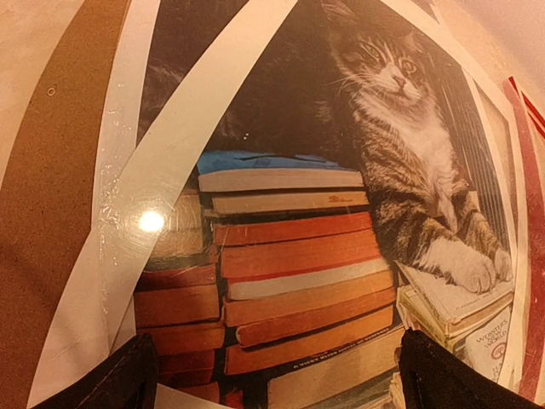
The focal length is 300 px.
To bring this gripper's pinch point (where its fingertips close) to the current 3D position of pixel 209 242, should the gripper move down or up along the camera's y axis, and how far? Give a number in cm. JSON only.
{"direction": "up", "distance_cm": 3.6}

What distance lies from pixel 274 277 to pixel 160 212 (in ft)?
0.17

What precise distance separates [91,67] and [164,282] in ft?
0.34

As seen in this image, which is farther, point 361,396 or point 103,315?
point 361,396

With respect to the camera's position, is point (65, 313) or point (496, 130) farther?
point (496, 130)

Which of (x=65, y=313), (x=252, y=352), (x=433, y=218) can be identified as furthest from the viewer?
(x=433, y=218)

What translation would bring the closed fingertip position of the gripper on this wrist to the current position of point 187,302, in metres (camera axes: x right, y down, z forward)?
(-0.034, -0.014, 0.012)

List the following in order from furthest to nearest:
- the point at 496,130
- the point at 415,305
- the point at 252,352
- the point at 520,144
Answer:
the point at 520,144 → the point at 496,130 → the point at 415,305 → the point at 252,352

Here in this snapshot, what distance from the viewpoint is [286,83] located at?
0.489ft

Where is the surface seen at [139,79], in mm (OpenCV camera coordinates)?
(-61, -57, 120)

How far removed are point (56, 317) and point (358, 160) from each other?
156 mm

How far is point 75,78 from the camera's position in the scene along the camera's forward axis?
10.9 cm

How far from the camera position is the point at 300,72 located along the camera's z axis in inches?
6.10

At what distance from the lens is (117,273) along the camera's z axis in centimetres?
10.0

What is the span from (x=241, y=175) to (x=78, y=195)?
6.8 cm

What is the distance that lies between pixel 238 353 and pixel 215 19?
0.547 ft

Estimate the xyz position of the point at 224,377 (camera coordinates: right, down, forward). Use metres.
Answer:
(-0.019, 0.068, 0.103)

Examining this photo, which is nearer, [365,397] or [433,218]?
[365,397]

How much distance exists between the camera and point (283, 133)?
5.52 inches

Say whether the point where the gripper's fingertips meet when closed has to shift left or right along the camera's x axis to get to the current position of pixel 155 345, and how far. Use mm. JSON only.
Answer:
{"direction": "left", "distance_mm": 45}

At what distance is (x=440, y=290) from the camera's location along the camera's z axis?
0.502 feet

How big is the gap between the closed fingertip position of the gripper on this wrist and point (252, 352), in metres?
0.02

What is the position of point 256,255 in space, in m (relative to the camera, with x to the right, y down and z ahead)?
(-0.007, 0.020, 0.121)

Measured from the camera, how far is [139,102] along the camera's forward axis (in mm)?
118

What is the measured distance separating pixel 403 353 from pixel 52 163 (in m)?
0.15

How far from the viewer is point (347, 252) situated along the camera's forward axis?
5.37 inches

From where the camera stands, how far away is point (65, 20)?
11.4 centimetres
